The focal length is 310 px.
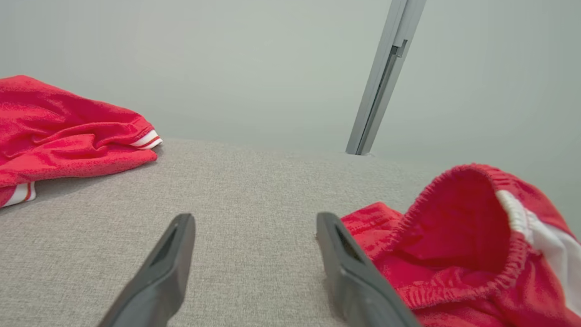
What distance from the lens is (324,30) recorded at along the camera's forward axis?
2.152ft

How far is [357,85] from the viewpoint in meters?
0.717

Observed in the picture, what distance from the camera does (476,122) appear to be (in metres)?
0.796

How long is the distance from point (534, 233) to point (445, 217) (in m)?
0.042

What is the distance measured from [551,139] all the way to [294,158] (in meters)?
0.788

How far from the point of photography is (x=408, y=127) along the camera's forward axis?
2.585ft

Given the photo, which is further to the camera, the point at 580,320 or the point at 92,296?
the point at 92,296

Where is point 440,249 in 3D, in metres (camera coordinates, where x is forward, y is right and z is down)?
(0.190, 0.092, 0.053)

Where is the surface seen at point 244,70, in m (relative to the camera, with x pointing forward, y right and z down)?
(0.671, -0.098, -0.195)

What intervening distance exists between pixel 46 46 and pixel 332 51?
22.96 inches

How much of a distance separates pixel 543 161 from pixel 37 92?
1.097 metres

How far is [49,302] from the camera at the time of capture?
0.167 meters

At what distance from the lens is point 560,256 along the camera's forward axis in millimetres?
159

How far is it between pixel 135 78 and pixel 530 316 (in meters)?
0.720

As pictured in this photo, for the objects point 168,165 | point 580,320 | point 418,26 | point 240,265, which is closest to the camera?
point 580,320

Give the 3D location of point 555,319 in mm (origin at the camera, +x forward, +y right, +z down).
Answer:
(149, 132, 77)

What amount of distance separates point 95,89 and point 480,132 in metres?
0.910

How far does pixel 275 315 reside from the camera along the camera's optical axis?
188 mm

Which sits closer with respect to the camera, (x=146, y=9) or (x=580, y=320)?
(x=580, y=320)

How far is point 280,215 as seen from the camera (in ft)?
0.922

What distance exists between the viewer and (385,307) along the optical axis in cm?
6.7

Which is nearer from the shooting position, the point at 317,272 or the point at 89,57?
the point at 317,272

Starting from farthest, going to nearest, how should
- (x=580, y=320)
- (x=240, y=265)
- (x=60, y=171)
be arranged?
(x=60, y=171) → (x=240, y=265) → (x=580, y=320)
